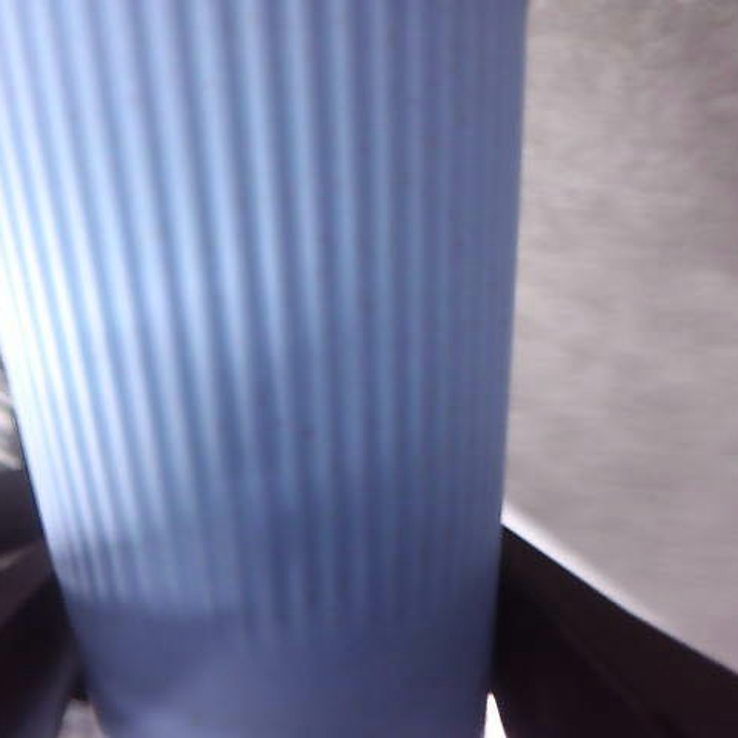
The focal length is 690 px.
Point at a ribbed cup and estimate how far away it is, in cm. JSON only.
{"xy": [251, 369], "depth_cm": 6.8}
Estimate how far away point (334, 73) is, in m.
0.060
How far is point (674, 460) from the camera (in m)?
0.234
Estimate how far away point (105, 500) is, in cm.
7.7
